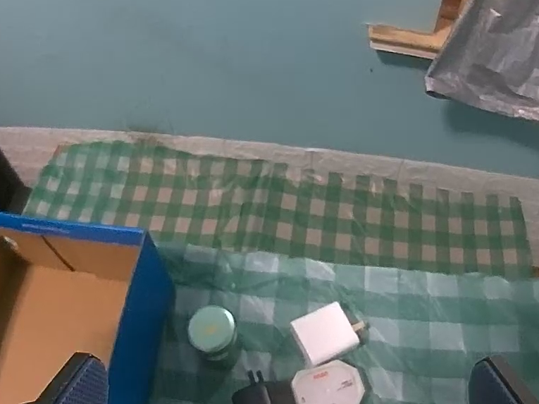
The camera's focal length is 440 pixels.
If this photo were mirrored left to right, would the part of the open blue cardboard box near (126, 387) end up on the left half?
no
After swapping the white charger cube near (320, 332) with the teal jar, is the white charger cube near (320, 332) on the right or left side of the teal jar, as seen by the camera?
left
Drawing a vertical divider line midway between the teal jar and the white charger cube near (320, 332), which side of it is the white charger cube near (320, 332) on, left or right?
right
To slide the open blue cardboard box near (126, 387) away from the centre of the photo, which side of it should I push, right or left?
right
